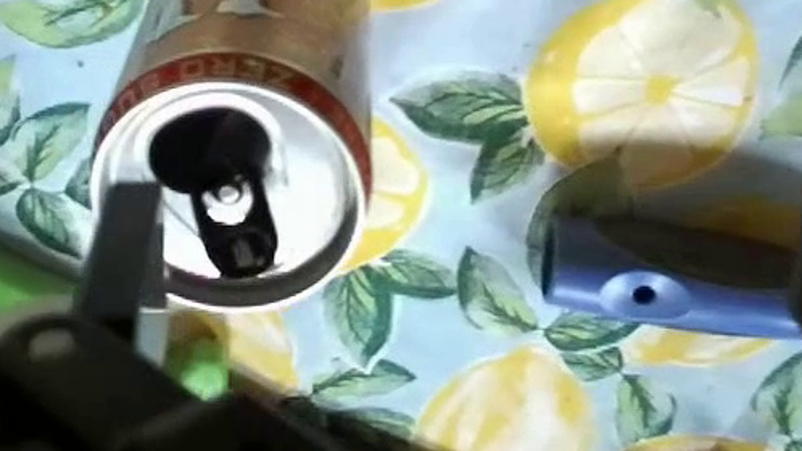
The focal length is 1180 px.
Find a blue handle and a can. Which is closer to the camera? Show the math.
Blue handle: at (614, 282), depth ~ 38.5 cm
Can: at (234, 121), depth ~ 22.5 cm
Depths: 22.5 < 38.5
Answer: can
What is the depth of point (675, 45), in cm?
37.5
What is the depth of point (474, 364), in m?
0.445
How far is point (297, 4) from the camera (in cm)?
25.0
